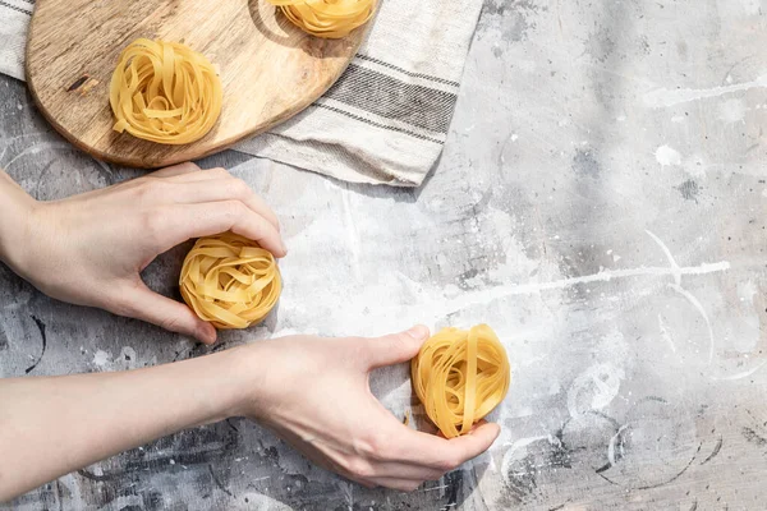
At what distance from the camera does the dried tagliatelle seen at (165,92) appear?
73.1 cm
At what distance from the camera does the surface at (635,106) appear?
80.0 cm
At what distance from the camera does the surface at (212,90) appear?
73.3 cm
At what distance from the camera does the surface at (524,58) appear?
79.8 cm
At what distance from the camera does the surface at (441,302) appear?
78.3 cm
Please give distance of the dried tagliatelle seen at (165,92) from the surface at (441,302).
22.6 cm
